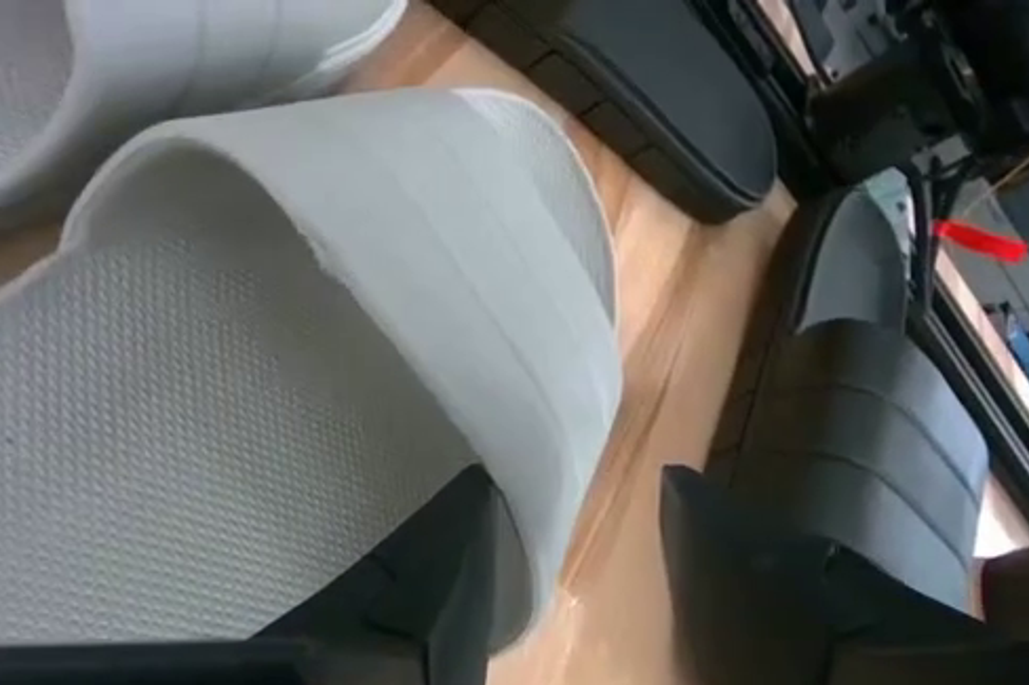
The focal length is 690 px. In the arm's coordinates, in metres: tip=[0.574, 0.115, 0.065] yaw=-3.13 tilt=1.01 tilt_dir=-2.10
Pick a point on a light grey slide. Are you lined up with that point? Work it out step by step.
Light grey slide: pixel (306, 327)
Going straight down, the gripper lands at: (546, 506)
Offset right in the picture ≈ -0.036 m
Offset up in the picture ≈ 0.034 m
Picture right, in the arm's axes = (cos(yaw), sin(yaw)) = (cos(-3.13), sin(-3.13)) = (-1.000, -0.012)
Picture up, in the arm's axes = (-sin(yaw), cos(yaw)) = (0.012, -1.000)
Move = offset right * picture right + offset up * picture up = -0.036 * (-1.000, -0.012) + 0.034 * (0.012, -1.000) = (0.036, -0.034) m
Goal = tip + move = (0.574, 0.115) + (0.036, -0.034) = (0.610, 0.081) m
Length of the move = sqrt(0.036^2 + (-0.034)^2) = 0.050 m
Lined up (within 0.02 m)? 0.050 >= 0.02, so no
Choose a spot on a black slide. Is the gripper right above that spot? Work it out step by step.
Black slide: pixel (629, 62)
Going straight down, the gripper lands at: (546, 506)
Offset right in the picture ≈ 0.061 m
Offset up in the picture ≈ 0.177 m
Picture right, in the arm's axes = (cos(yaw), sin(yaw)) = (cos(-3.13), sin(-3.13)) = (-1.000, -0.012)
Picture up, in the arm's axes = (-sin(yaw), cos(yaw)) = (0.012, -1.000)
Move = offset right * picture right + offset up * picture up = 0.061 * (-1.000, -0.012) + 0.177 * (0.012, -1.000) = (-0.059, -0.178) m
Goal = tip + move = (0.574, 0.115) + (-0.059, -0.178) = (0.515, -0.063) m
Length of the move = sqrt((-0.059)^2 + (-0.178)^2) = 0.188 m
Lined up (within 0.02 m)? 0.188 >= 0.02, so no
